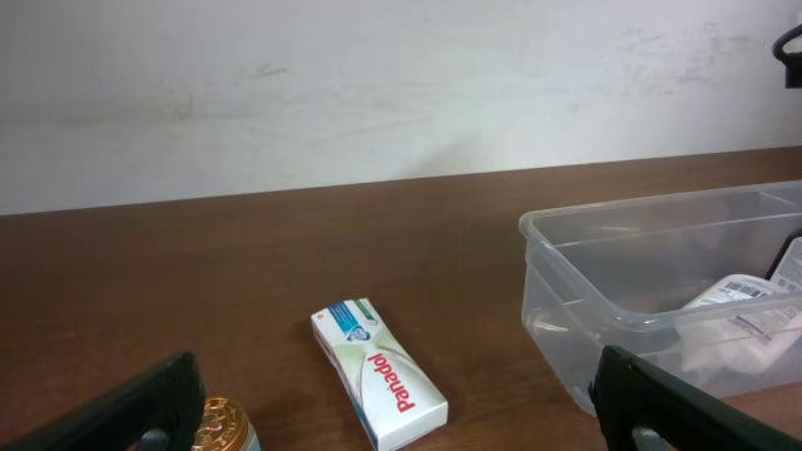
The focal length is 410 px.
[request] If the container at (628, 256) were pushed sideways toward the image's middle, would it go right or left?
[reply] left
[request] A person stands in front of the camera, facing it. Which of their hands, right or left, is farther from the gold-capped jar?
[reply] left
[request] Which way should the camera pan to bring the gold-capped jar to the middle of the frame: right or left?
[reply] left
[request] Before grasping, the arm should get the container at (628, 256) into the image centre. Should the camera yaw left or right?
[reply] right
